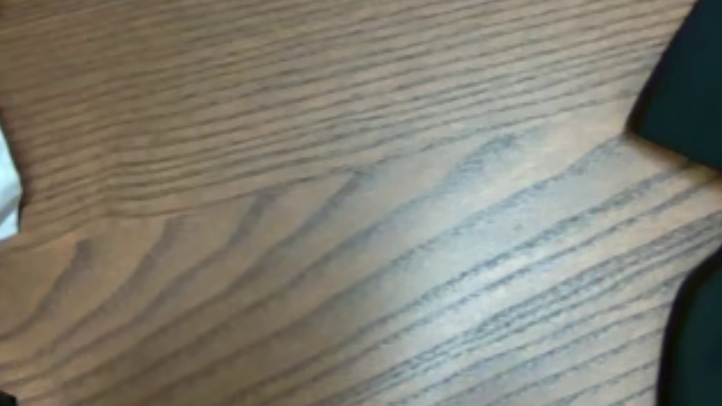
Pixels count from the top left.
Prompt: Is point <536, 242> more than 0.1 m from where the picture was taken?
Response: yes

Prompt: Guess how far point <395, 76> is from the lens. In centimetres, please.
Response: 25.7 cm

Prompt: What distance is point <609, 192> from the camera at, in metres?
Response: 0.249 m

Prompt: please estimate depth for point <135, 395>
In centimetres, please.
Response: 23.9 cm

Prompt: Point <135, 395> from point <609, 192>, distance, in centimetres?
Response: 16.9 cm

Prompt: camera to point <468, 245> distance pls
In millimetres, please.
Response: 246 mm

